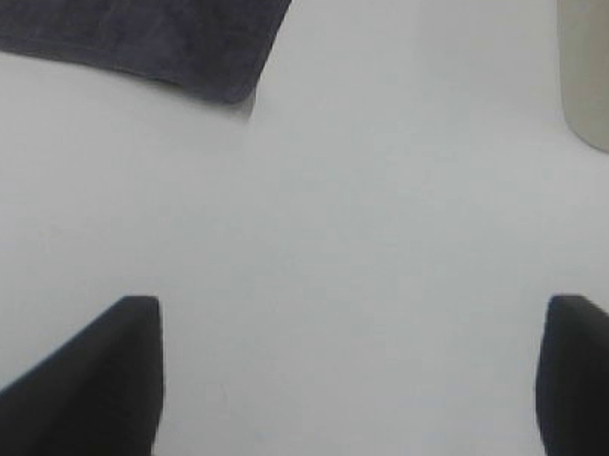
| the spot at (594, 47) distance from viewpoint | 358 millimetres. |
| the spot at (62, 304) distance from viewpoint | 374 millimetres. |
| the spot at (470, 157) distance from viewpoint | 411 millimetres. |
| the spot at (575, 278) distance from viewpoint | 376 millimetres. |
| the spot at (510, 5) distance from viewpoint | 466 millimetres. |
